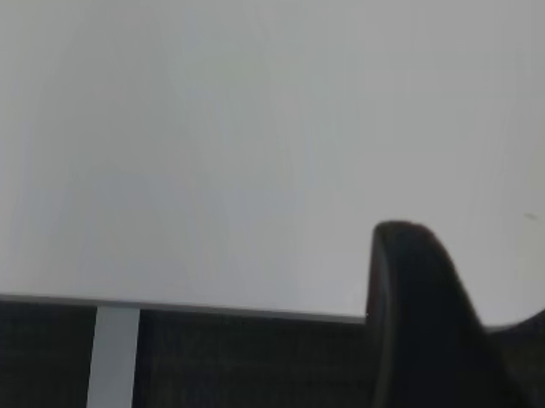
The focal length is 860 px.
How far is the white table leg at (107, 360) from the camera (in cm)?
116.7
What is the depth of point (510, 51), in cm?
52.3
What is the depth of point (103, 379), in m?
1.152
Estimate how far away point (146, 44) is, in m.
0.529
